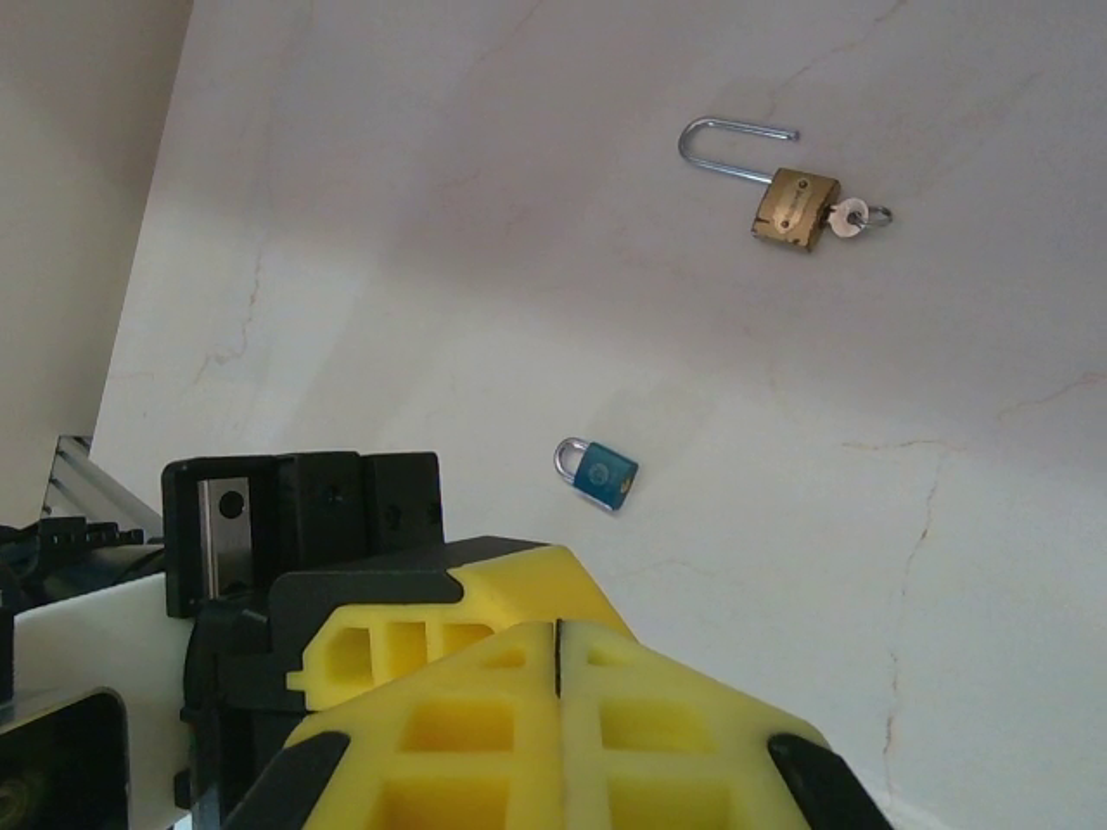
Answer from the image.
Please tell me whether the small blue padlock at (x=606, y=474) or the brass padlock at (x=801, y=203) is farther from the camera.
the small blue padlock
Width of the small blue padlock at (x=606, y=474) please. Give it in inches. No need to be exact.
about 1in
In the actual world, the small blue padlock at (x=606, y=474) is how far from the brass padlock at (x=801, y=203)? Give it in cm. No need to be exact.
about 14cm
